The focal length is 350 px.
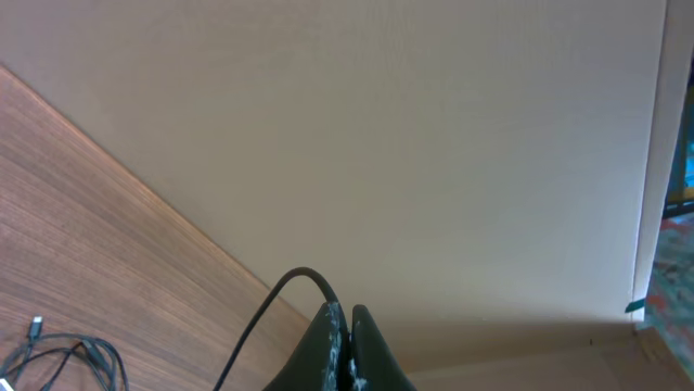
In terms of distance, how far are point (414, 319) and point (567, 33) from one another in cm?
69.6

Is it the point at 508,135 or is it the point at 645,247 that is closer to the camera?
the point at 508,135

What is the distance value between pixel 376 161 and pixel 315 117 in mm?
119

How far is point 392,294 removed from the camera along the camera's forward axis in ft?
2.65

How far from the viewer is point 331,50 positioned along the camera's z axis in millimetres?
432

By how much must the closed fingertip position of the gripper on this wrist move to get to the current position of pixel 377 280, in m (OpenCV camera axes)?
(0.067, 0.150, 0.673)

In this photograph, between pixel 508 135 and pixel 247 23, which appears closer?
pixel 247 23

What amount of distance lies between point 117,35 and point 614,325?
1.20 meters

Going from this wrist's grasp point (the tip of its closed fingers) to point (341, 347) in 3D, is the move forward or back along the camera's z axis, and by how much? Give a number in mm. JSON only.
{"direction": "back", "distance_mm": 18}

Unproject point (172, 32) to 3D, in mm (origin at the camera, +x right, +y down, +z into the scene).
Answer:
(-210, -197, 419)

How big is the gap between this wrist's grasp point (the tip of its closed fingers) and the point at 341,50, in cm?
39.8

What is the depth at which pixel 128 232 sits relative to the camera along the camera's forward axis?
533 millimetres

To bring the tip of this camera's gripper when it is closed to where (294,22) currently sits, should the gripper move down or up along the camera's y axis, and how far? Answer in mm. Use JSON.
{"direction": "up", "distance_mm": 237}

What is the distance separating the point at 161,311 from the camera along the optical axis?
54.1 centimetres

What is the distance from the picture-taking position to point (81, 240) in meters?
0.47

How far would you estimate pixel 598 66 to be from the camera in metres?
0.44

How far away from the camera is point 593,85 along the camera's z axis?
0.46 m

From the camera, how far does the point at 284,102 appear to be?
0.48 m

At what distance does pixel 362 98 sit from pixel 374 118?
0.04 metres

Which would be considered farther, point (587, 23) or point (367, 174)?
point (367, 174)

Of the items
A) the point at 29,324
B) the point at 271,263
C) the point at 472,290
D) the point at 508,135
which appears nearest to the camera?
the point at 29,324

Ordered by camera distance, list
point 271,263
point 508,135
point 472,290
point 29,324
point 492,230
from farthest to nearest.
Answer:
1. point 472,290
2. point 271,263
3. point 492,230
4. point 508,135
5. point 29,324

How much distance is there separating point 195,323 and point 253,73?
1.372ft

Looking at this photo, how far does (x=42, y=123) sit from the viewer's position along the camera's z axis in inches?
18.71

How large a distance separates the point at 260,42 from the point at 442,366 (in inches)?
41.04

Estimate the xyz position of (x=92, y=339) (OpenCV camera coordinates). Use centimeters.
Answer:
(-32.5, 18.2, 44.3)

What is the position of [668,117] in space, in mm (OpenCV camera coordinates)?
(453, -111, 491)
